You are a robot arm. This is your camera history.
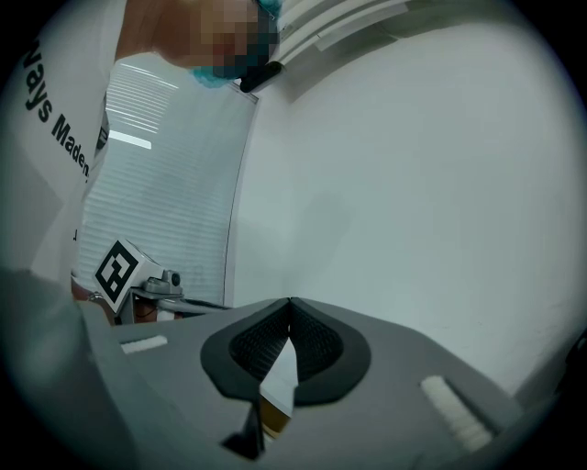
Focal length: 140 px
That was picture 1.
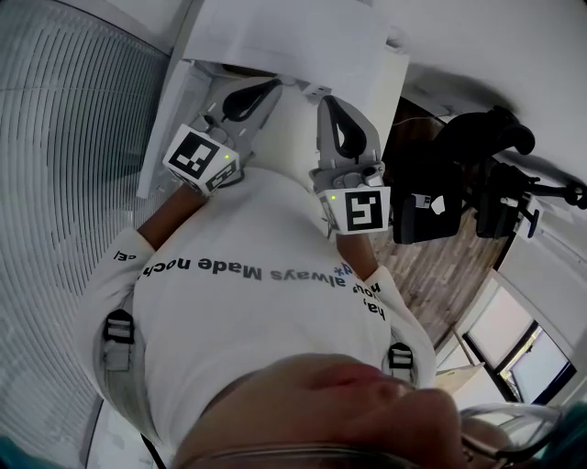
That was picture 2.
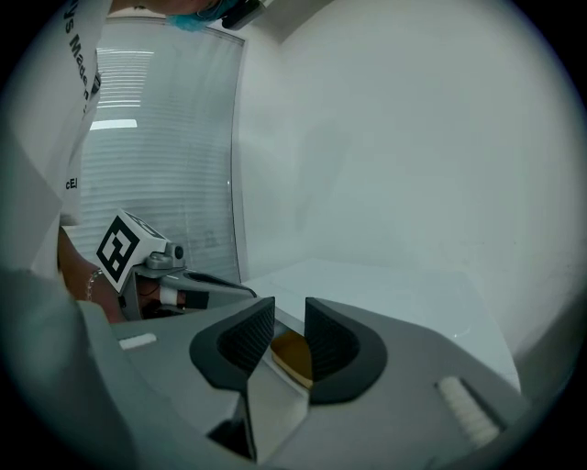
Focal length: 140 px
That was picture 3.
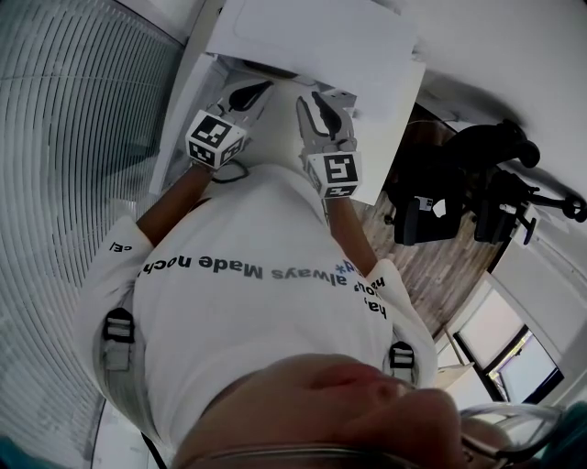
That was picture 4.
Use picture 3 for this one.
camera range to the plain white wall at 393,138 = 31 cm
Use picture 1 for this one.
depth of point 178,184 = 43 cm
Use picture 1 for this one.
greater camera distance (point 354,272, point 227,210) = Point 227,210
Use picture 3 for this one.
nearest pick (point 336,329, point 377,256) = Point 336,329
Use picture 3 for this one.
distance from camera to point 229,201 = 47 cm
